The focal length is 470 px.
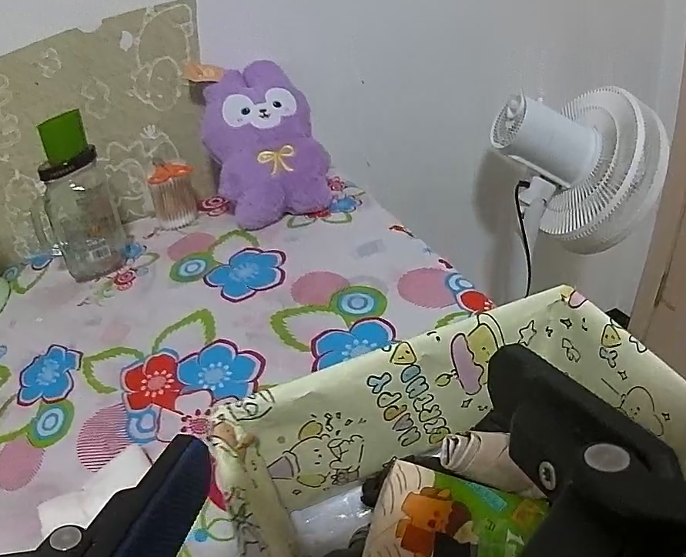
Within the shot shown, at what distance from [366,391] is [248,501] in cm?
7.5

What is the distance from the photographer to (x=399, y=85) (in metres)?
0.69

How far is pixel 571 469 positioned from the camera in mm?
62

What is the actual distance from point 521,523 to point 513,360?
11.1 cm

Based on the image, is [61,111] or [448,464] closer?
[448,464]

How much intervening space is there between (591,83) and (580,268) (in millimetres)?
487

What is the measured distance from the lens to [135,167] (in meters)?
0.59

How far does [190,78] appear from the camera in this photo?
0.55m

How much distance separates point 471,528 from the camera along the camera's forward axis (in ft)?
0.52

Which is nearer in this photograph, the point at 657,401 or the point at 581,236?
the point at 657,401

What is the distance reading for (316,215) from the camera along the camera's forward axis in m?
0.56

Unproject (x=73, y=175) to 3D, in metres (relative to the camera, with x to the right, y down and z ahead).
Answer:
(-0.286, -0.111, 0.435)

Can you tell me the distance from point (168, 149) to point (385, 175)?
1.121 feet

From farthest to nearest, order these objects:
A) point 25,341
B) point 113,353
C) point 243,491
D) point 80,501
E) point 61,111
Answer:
point 61,111, point 25,341, point 113,353, point 80,501, point 243,491

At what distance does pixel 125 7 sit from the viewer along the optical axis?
1.586ft

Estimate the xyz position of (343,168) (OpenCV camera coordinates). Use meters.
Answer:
(-0.002, -0.170, 0.720)

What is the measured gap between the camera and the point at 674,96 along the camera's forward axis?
91.5 cm
